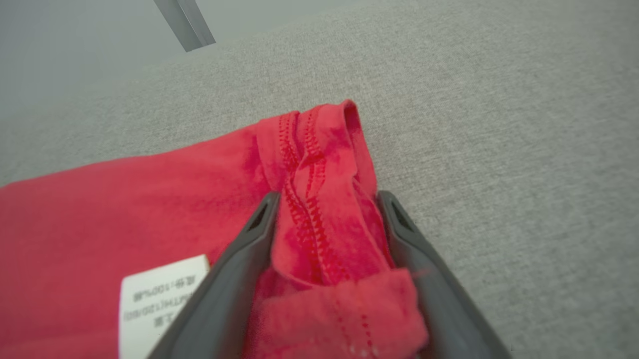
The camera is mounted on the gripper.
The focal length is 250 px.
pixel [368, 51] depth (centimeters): 17.2
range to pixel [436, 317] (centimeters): 6.0
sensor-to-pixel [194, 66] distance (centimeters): 22.2
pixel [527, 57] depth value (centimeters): 14.0
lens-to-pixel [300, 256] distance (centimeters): 7.9
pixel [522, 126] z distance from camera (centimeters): 11.0
